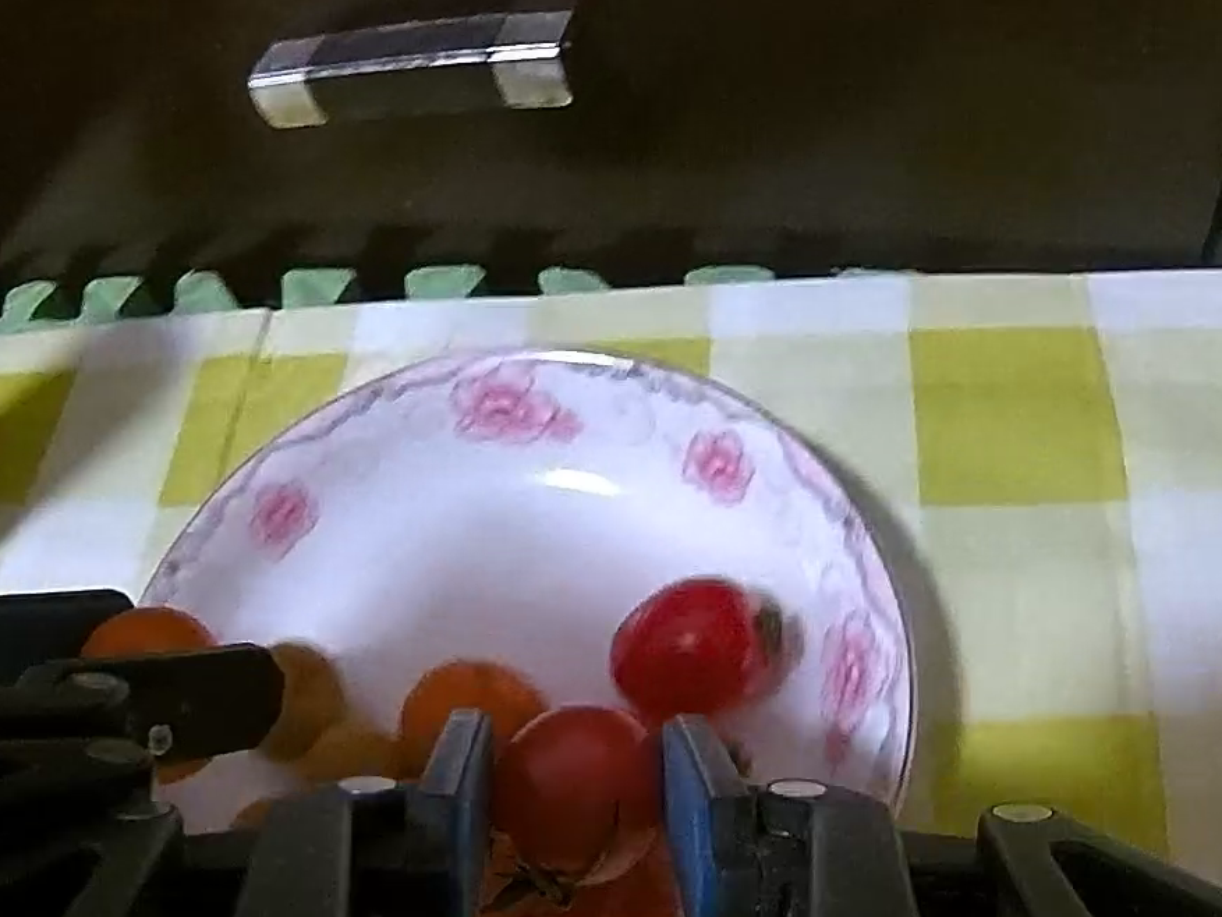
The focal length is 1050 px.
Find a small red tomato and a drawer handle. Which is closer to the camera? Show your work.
Small red tomato: pixel (702, 645), depth ≈ 21.2 cm
Drawer handle: pixel (478, 60), depth ≈ 24.5 cm
Comparison: 21.2 < 24.5
Answer: small red tomato
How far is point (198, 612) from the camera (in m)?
0.25
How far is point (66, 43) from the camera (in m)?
0.28
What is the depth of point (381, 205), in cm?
31.6
